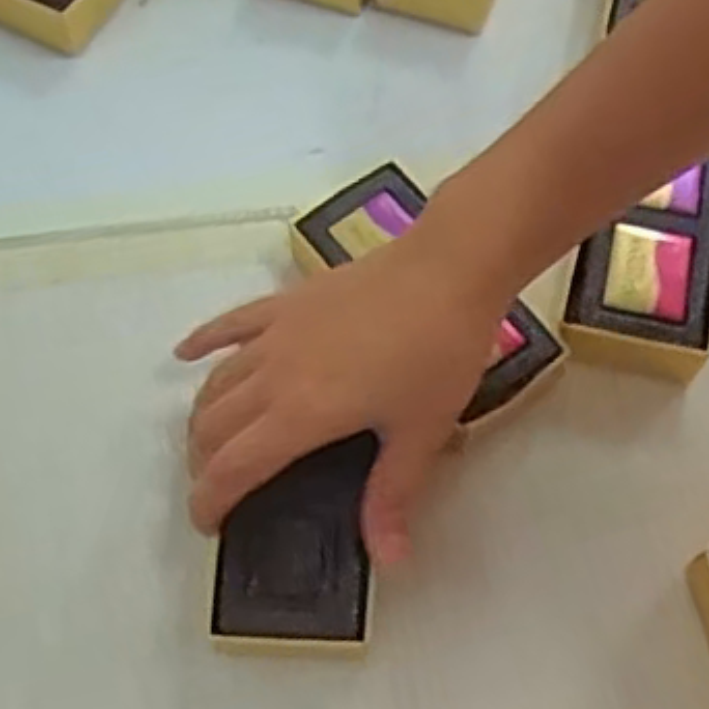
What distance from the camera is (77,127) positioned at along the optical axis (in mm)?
545

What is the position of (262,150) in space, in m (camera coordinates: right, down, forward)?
(-0.043, -0.096, 0.540)

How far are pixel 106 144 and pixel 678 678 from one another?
33.4 cm

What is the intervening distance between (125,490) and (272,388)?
0.333ft

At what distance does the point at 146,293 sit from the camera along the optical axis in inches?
19.93

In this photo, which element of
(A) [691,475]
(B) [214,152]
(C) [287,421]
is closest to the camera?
(C) [287,421]

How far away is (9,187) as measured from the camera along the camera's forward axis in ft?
1.734

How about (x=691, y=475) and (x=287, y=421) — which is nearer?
(x=287, y=421)

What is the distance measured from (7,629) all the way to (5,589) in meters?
0.016

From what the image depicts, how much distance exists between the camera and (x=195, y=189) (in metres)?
0.531

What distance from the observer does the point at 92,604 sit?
448 millimetres

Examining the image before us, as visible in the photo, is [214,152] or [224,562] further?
[214,152]

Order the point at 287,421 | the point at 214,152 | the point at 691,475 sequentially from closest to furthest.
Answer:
the point at 287,421, the point at 691,475, the point at 214,152

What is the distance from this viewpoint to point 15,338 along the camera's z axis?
50.3 centimetres

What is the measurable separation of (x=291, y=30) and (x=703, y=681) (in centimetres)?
34.0

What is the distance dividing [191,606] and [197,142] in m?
0.216

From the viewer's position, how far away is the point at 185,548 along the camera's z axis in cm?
45.6

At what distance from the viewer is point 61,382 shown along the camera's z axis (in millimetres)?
495

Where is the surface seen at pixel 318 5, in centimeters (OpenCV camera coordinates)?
(-1.8, -17.3, 56.5)

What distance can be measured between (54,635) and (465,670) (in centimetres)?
15.2

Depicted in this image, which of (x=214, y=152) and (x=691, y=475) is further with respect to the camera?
(x=214, y=152)

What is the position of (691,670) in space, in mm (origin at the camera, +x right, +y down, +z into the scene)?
(121, 113, 439)

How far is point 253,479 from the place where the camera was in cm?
40.6
